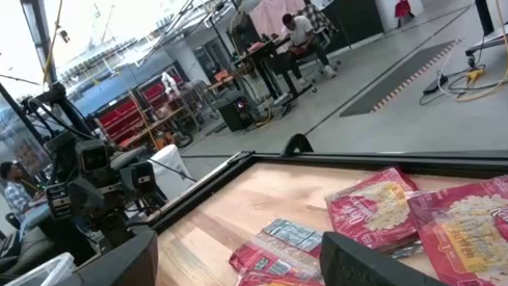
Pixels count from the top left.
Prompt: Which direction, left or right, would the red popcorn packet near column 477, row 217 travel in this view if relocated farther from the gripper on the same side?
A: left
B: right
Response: B: right

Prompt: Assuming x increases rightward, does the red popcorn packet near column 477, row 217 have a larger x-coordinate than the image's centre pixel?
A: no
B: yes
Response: B: yes

